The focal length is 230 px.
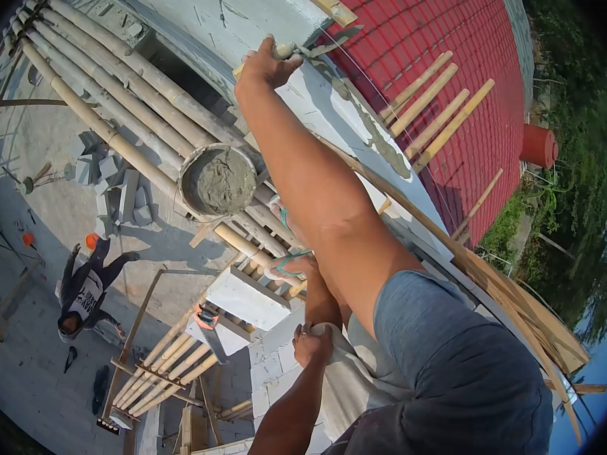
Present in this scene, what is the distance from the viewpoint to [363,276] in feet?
0.674

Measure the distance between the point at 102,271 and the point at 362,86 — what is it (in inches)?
108.58

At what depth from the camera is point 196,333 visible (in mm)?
1042

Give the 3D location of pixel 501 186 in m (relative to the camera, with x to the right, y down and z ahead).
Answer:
(3.746, -0.797, 3.170)

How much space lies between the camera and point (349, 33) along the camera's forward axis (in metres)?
0.323

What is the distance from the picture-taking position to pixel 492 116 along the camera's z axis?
2.001 meters

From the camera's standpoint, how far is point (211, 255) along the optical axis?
258.4 centimetres

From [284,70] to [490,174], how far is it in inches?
150.69

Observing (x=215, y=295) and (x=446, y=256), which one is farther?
(x=215, y=295)

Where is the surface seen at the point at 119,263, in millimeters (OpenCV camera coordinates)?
(-2052, 392, 1989)

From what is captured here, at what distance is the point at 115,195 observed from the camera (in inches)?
71.95

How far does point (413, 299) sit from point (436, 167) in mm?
2473

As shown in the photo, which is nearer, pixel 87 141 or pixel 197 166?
pixel 197 166

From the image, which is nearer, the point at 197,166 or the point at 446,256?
the point at 197,166

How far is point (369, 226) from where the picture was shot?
0.791ft

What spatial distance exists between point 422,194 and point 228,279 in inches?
32.63

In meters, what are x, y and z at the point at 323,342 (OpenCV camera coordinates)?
(0.053, 0.297, 0.548)

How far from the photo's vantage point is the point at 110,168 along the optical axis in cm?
147.2

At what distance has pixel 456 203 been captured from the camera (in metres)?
2.709

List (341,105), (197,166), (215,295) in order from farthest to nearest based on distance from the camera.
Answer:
(215,295)
(197,166)
(341,105)

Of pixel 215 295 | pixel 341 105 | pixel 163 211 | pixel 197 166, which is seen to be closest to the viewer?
pixel 341 105

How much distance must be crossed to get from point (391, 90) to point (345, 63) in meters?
0.455

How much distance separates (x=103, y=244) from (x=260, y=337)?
5.859 ft
